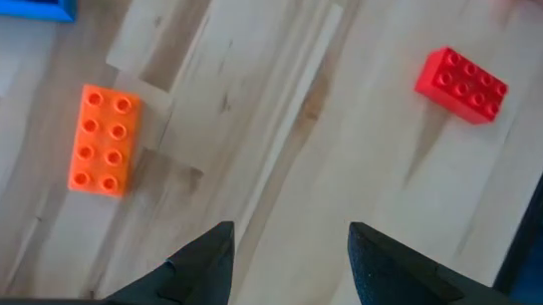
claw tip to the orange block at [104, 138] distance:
0.145 m.
